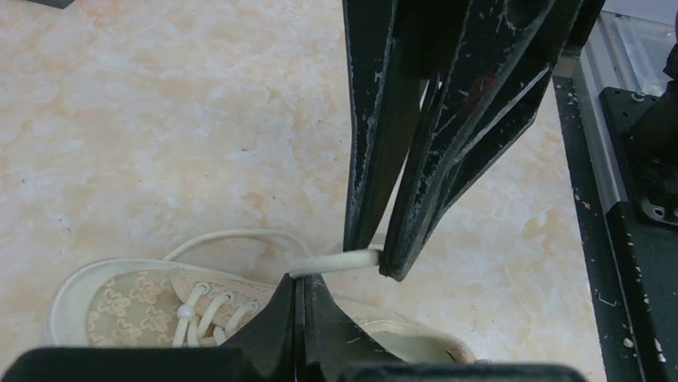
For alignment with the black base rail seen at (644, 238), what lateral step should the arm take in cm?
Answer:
right by 29.6
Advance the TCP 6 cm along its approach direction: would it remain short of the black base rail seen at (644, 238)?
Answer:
Yes.
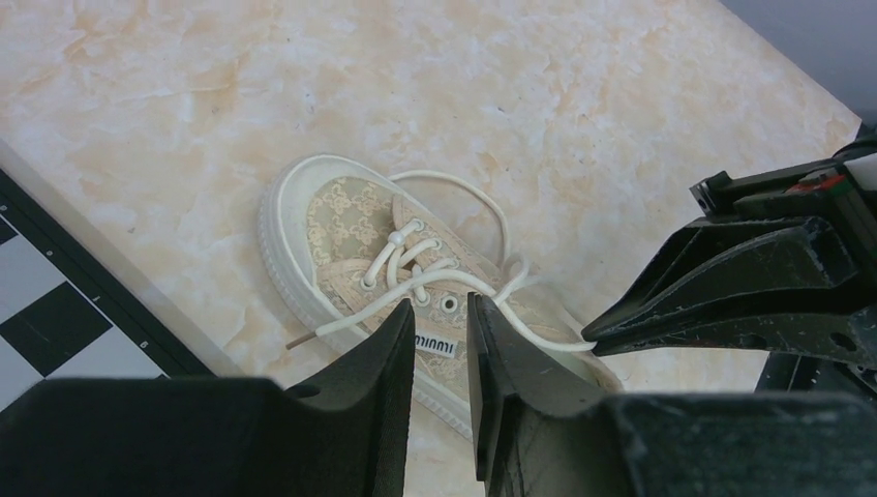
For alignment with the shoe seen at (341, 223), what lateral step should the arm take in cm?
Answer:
left by 6.1
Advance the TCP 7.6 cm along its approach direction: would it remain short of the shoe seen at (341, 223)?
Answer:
Yes.
